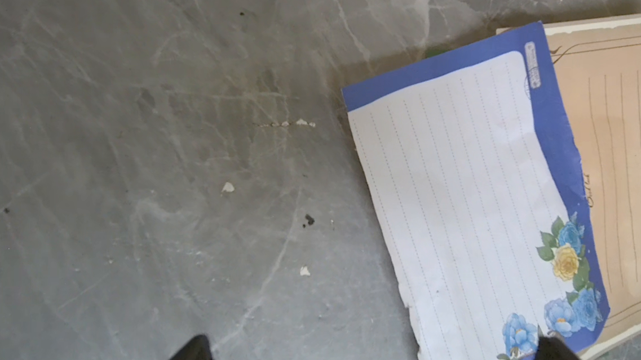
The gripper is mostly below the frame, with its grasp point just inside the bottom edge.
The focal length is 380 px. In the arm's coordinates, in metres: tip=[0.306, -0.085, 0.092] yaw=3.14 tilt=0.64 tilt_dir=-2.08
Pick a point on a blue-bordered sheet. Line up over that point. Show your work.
Blue-bordered sheet: at (469, 156)
Going straight down, the gripper lands at: (307, 277)
Gap right in the picture ~ 0.085 m
Gap up in the picture ~ 0.052 m
Picture right, in the arm's axes = (cos(yaw), sin(yaw)) = (cos(3.14), sin(3.14)) = (-1.000, 0.002)
Picture up, in the arm's axes = (-sin(yaw), cos(yaw)) = (-0.002, -1.000)
Move = gap right * picture right + gap up * picture up = 0.085 * (-1.000, 0.002) + 0.052 * (-0.002, -1.000) = (-0.085, -0.052) m
Goal = tip + move = (0.306, -0.085) + (-0.085, -0.052) = (0.221, -0.137) m
Length of the move = sqrt((-0.085)**2 + (-0.052)**2) = 0.100 m
Lined up before the move (within 0.02 m)? 0.100 >= 0.02, so no
